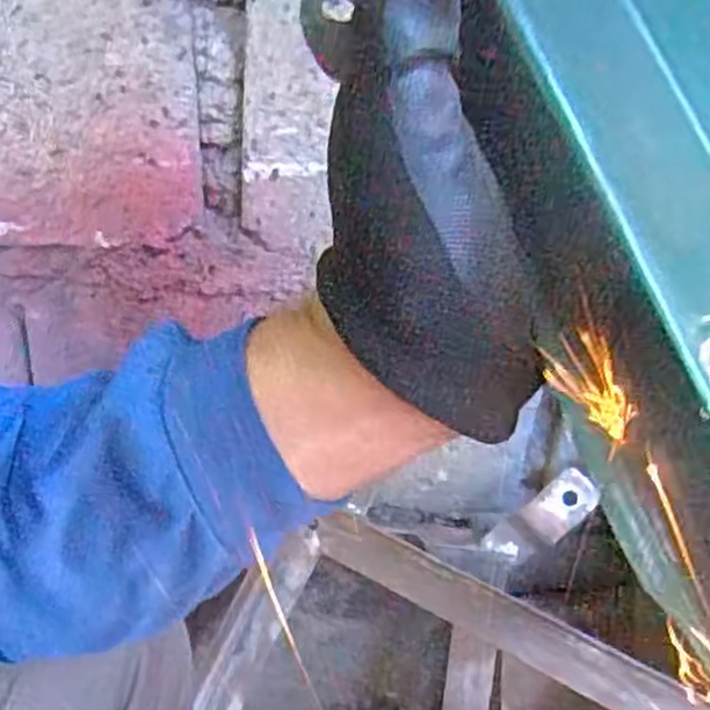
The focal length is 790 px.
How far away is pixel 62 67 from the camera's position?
1.672 ft

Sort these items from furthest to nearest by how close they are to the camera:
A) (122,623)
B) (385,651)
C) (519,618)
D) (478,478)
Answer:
(385,651) > (478,478) > (519,618) > (122,623)

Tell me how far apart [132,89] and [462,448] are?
1.222 ft

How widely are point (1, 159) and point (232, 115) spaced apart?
162mm

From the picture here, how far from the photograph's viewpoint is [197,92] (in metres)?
0.54

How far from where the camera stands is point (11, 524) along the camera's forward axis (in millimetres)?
265

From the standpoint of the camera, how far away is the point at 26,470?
0.879 feet

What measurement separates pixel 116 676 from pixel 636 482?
0.848 feet

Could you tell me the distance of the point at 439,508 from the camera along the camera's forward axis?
690 mm

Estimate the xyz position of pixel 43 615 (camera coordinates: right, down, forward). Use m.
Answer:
(-0.119, 0.100, 0.280)

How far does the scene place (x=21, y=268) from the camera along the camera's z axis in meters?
0.57

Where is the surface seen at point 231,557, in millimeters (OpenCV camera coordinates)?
(-43, 71, 266)

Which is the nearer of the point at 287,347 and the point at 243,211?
the point at 287,347

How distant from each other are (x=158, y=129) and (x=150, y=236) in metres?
0.07

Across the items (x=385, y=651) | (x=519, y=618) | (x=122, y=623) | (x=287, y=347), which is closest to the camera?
(x=287, y=347)

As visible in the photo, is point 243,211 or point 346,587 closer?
point 243,211

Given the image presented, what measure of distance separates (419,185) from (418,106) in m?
0.02

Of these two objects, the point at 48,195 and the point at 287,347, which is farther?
the point at 48,195

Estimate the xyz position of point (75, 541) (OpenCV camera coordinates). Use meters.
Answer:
(-0.099, 0.066, 0.265)

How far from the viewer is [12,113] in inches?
20.46

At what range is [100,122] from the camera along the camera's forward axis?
52.8cm

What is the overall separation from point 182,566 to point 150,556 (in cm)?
1.2

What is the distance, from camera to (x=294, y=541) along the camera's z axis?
62.4 centimetres
